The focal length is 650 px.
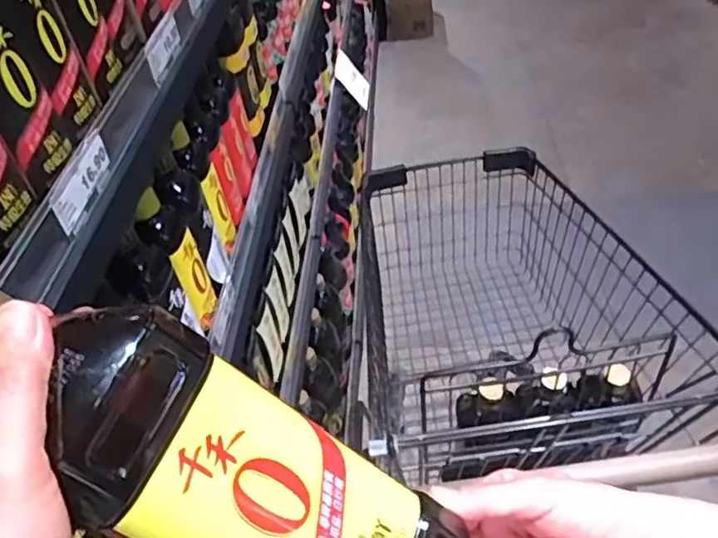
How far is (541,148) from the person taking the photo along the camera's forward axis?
9.036 ft

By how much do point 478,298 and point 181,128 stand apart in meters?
0.746

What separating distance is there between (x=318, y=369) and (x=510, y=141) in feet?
6.053

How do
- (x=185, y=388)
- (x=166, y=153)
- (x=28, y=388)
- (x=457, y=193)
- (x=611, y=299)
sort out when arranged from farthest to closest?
(x=457, y=193) > (x=611, y=299) > (x=166, y=153) > (x=185, y=388) > (x=28, y=388)

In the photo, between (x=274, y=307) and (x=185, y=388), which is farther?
(x=274, y=307)

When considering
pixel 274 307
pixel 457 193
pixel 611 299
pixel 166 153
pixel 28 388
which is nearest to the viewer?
pixel 28 388

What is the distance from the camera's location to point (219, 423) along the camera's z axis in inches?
10.42

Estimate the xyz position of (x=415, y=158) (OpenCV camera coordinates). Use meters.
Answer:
(0.250, -0.484, 2.841)

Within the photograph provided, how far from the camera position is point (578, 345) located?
1.077 meters

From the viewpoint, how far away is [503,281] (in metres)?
1.315

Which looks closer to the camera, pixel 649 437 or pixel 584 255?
pixel 649 437

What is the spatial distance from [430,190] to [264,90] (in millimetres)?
359

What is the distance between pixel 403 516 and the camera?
1.042 ft

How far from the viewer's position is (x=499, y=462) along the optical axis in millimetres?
818

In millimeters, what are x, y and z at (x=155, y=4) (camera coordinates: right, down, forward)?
(-201, -261, 638)

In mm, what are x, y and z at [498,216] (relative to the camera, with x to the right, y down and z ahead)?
(273, -104, 1269)

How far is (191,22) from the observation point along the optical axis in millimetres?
698

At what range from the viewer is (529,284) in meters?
1.316

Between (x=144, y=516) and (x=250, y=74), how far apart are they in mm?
838

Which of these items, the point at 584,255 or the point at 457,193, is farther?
the point at 457,193

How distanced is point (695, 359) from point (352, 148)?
4.467ft

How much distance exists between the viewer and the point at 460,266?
4.341ft

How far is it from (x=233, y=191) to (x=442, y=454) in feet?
1.447
